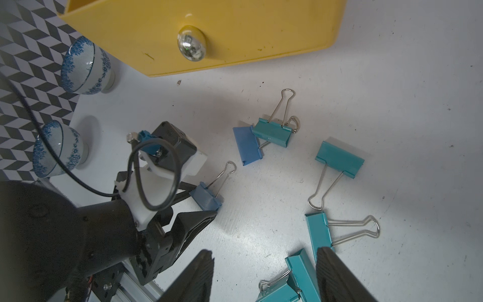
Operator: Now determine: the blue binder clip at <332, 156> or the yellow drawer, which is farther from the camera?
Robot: blue binder clip
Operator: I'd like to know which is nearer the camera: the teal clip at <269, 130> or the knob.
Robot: knob
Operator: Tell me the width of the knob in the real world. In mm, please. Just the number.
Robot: 21
